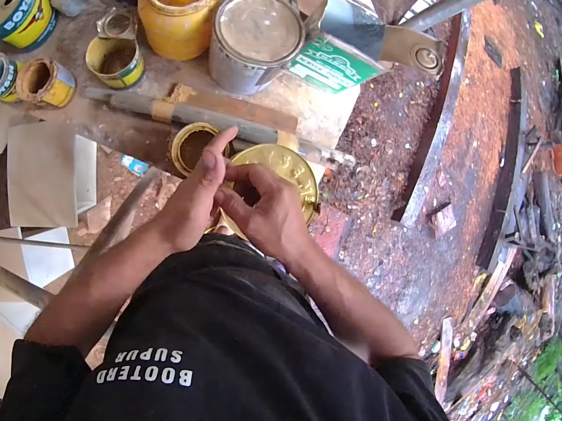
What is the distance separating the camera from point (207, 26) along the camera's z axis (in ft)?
1.438

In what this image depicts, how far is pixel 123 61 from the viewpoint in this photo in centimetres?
53.1

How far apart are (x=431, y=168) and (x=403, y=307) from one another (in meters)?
1.058

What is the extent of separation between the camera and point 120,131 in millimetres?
561

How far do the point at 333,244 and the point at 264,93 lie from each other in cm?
115.4

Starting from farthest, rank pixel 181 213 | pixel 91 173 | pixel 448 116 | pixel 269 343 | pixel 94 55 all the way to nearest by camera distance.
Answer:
pixel 448 116
pixel 91 173
pixel 94 55
pixel 181 213
pixel 269 343

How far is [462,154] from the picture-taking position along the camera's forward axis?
207.1 cm

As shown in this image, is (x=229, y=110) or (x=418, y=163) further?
(x=418, y=163)

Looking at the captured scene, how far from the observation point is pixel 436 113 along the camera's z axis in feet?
6.090

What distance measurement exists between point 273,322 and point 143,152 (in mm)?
498

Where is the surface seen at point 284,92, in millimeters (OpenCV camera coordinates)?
(15, -290, 666)

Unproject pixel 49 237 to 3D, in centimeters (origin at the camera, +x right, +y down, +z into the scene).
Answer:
(-104.2, 11.5, 99.0)

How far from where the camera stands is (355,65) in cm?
49.5

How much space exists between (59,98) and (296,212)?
0.566m

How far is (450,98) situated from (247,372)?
7.662 ft

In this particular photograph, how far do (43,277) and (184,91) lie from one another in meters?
1.030

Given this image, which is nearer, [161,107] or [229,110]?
[161,107]

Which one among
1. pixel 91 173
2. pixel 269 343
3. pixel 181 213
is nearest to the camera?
pixel 269 343

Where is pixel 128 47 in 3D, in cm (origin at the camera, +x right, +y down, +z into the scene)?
(-33.2, -38.3, 51.7)

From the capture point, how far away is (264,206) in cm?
32.5

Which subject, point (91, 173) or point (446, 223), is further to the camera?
point (446, 223)

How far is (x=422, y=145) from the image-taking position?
187.6 cm

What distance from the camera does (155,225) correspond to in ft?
0.916
